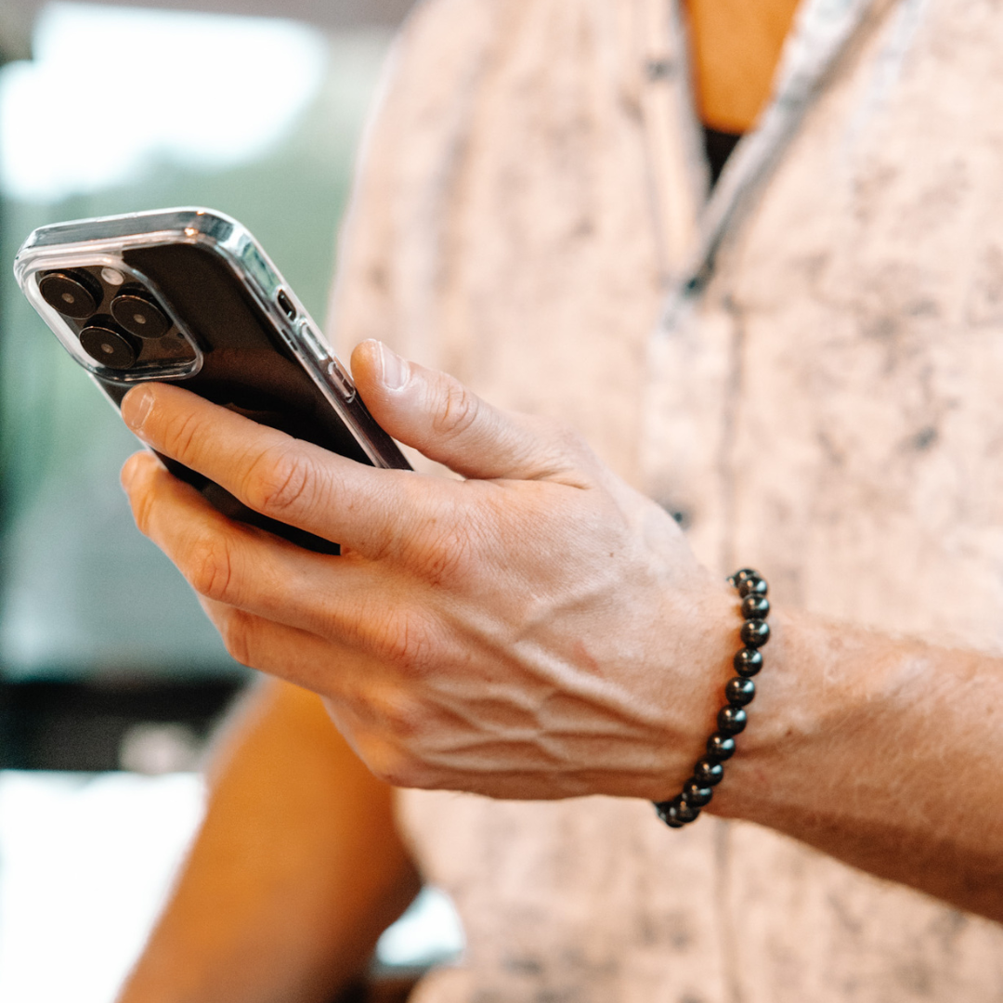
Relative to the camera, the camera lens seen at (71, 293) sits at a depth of thirty-four centimetres.
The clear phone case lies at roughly thirty-four centimetres from the camera.
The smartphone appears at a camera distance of thirty-five centimetres.
